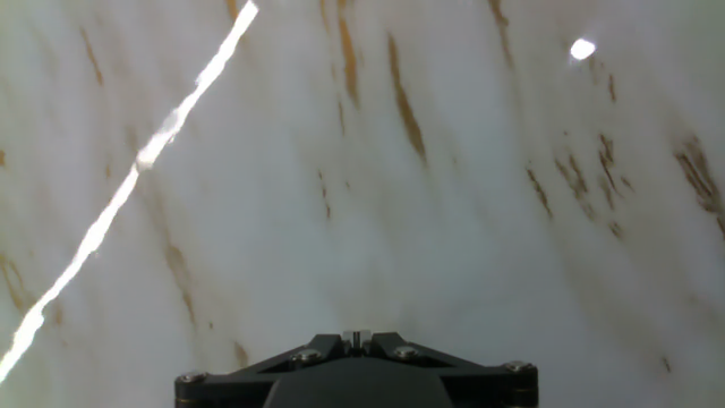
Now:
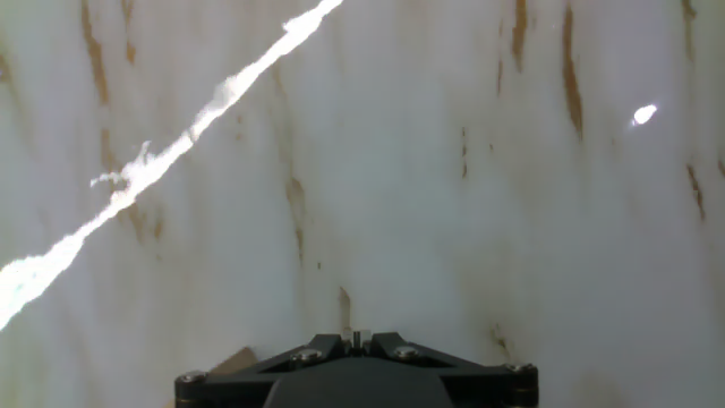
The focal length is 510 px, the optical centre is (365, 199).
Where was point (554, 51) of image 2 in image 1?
[386, 83]
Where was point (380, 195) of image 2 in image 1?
[253, 248]
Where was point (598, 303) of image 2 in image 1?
[469, 314]
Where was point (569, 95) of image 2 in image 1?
[407, 123]
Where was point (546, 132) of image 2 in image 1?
[393, 161]
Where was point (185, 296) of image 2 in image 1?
[93, 377]
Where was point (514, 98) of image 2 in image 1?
[359, 134]
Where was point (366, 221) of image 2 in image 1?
[245, 275]
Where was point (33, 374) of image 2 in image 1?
out of view
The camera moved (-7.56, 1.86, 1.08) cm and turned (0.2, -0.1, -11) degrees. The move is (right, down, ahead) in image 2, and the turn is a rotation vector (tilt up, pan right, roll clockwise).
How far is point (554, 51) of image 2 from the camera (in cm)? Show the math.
In image 1: (386, 83)
Lens distortion: small
Without the rotation = (386, 83) rotated by (-0.2, 0.1, 11) degrees = (408, 91)
Shift in x = 408 - 554 = -146 px
Pixels from centre = 408 - 365 = 43 px
Depth = (focal length · move right - pixels from centre · move ahead) / shift = (510 · (-7.56) - 43 · 1.08) / (-146) = (-3855.6 - 46.44) / (-146) = -3902.04 / (-146) = 26.7 cm
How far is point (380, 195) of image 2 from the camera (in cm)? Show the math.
In image 1: (253, 248)
Lens distortion: small
Without the rotation = (253, 248) rotated by (-0.2, 0.1, 11) degrees = (246, 228)
Shift in x = 246 - 380 = -134 px
Pixels from centre = 246 - 365 = -119 px
Depth = (focal length · move right - pixels from centre · move ahead) / shift = (510 · (-7.56) - (-119) · 1.08) / (-134) = (-3855.6 - (-128.52)) / (-134) = -3727.08 / (-134) = 27.8 cm
